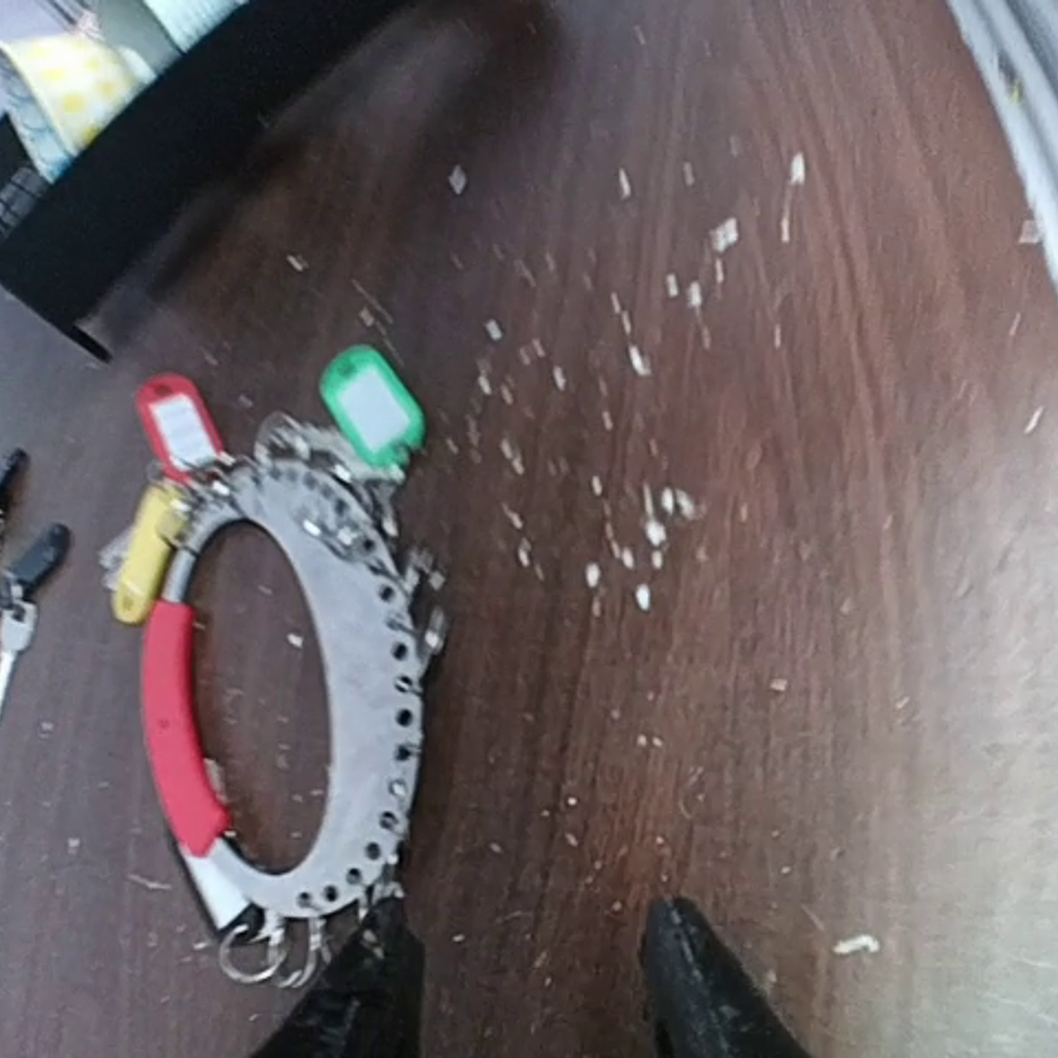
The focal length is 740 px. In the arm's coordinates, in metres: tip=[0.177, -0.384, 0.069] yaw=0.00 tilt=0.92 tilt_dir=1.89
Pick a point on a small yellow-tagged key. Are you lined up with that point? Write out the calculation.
Small yellow-tagged key: pixel (159, 523)
Where the gripper would land if it went straight down: (636, 907)
Gap right in the picture ≈ -0.149 m
Gap up in the picture ≈ 0.108 m
Picture right, in the arm's axes = (cos(yaw), sin(yaw)) = (cos(0.00), sin(0.00)) = (1.000, 0.000)
Picture up, in the arm's axes = (-sin(yaw), cos(yaw)) = (0.000, 1.000)
Move = gap right × picture right + gap up × picture up = -0.149 × (1.000, 0.000) + 0.108 × (0.000, 1.000) = (-0.149, 0.108) m
New position = tip + move = (0.177, -0.384) + (-0.149, 0.108) = (0.028, -0.276) m
Length of the move = √((-0.149)² + 0.108²) = 0.184 m
Lined up (within 0.02 m)? 0.184 ≥ 0.02, so no
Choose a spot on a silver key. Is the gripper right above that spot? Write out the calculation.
Silver key: pixel (16, 622)
Where the gripper would land if it went straight down: (636, 907)
Gap right in the picture ≈ -0.248 m
Gap up in the picture ≈ 0.086 m
Picture right, in the arm's axes = (cos(yaw), sin(yaw)) = (cos(0.00), sin(0.00)) = (1.000, 0.000)
Picture up, in the arm's axes = (-sin(yaw), cos(yaw)) = (0.000, 1.000)
Move = gap right × picture right + gap up × picture up = -0.248 × (1.000, 0.000) + 0.086 × (0.000, 1.000) = (-0.248, 0.086) m
New position = tip + move = (0.177, -0.384) + (-0.248, 0.086) = (-0.071, -0.298) m
Length of the move = √((-0.248)² + 0.086²) = 0.262 m
Lined up (within 0.02 m)? 0.262 ≥ 0.02, so no
